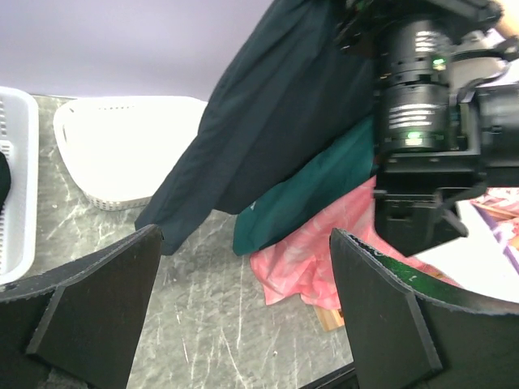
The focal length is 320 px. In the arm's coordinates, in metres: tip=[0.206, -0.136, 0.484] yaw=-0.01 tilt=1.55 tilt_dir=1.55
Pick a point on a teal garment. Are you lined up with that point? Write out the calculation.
Teal garment: pixel (308, 194)
Going straight down, the gripper lands at: (106, 374)
Gap right in the picture ≈ 0.232 m
Gap up in the picture ≈ 0.274 m
Picture right, in the arm's axes = (cos(yaw), sin(yaw)) = (cos(-0.01), sin(-0.01)) = (1.000, -0.010)
Picture up, in the arm's axes = (-sin(yaw), cos(yaw)) = (0.010, 1.000)
Move = gap right · picture right + gap up · picture up = 0.232 · (1.000, -0.010) + 0.274 · (0.010, 1.000) = (0.235, 0.272) m
New position = tip + move = (0.206, -0.136) + (0.235, 0.272) = (0.441, 0.136) m
Distance to move = √(0.235² + 0.272²) = 0.359 m
Lined up (within 0.02 m)? 0.359 ≥ 0.02, so no
